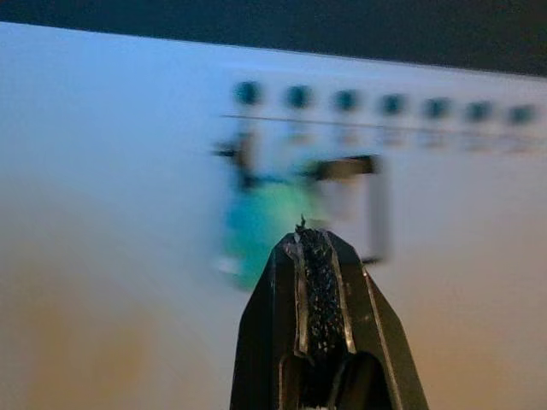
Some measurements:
1. the depth at the spot at pixel 279,337? (in mm) Reply in plain English.
69 millimetres.
2. Distance of the spot at pixel 279,337 relative to the spot at pixel 264,301? (in mm) Reply in plain English.
11 millimetres
3. how far the spot at pixel 302,266 from the spot at pixel 384,347
(in mm) Reply in plain English.
I get 25 millimetres.
4. Tell me the distance from the viewpoint to the spot at pixel 302,266. (in mm) Reply in plain English.
Approximately 83 millimetres.
5. Find the real distance, not the image one, between the spot at pixel 425,115 and the spot at pixel 476,135. (in mm) Reply in plain English.
It's about 48 millimetres.
6. How much distance separates the camera from the spot at pixel 425,115? (in mm) Reply in plain English.
About 258 millimetres.
7. Which is nearer to us in this shot, the spot at pixel 476,135 or the spot at pixel 264,301? Reply in plain English.
The spot at pixel 264,301 sits closer.
